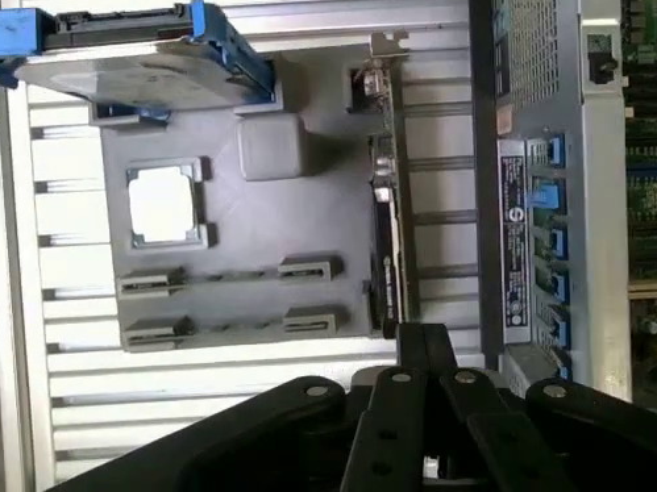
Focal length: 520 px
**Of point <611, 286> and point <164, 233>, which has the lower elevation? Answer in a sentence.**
It's point <164, 233>.

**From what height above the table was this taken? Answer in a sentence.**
The camera is at 0.378 meters.

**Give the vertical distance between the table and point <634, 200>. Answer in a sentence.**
It's 0.020 meters up.

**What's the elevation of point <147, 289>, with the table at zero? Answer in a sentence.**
It's 0.034 meters up.

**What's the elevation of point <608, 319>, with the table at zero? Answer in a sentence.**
It's 0.172 meters up.

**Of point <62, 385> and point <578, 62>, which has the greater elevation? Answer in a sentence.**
It's point <578, 62>.

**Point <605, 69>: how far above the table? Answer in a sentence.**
It's 0.172 meters up.

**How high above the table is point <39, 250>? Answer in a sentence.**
Its height is 0.000 meters.

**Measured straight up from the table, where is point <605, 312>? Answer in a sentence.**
It's 0.172 meters up.

